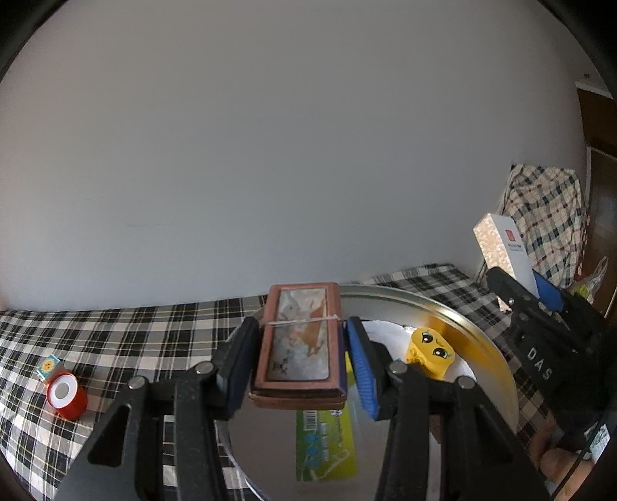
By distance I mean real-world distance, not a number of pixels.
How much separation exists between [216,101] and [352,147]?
7.93 inches

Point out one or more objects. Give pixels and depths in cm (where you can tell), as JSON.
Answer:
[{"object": "red tape roll", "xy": [66, 395]}, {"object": "checked tablecloth", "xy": [116, 339], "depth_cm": 24.1}, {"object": "brown framed box", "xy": [299, 345], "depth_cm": 10.1}, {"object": "small blue-and-orange tile", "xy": [48, 366]}, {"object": "green packet", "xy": [326, 447], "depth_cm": 13.0}, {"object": "round metal tray", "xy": [455, 320], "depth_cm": 22.1}]

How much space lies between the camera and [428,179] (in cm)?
37.1

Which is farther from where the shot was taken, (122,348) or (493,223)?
(122,348)

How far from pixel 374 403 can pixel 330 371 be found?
2.8cm

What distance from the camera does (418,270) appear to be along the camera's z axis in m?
0.45

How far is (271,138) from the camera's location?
277mm

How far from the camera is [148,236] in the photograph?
0.28 meters

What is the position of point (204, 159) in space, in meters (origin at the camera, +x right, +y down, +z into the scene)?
(-0.125, -0.135, 0.264)

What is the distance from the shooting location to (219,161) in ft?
0.89

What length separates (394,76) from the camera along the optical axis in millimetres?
268

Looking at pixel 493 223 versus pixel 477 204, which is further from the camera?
pixel 477 204

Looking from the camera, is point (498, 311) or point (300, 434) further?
point (498, 311)

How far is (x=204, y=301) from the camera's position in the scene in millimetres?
344

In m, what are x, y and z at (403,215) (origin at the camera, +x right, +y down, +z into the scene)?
(0.183, -0.087, 0.389)

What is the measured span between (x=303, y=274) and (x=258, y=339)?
0.27 metres

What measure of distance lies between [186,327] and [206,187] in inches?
7.48

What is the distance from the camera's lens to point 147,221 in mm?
273
